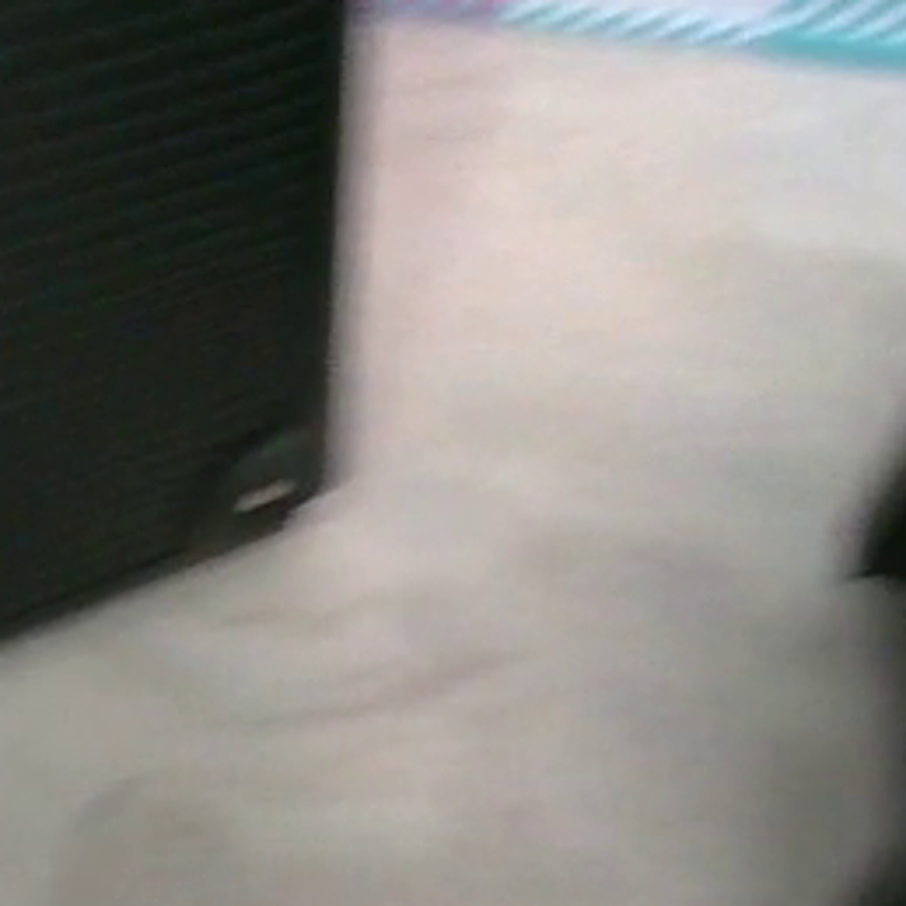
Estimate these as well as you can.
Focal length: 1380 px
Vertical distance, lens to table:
233 mm.
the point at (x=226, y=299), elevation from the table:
81 mm.
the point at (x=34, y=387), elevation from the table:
76 mm.
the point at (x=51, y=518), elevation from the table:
43 mm.
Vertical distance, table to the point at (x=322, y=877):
0 mm.
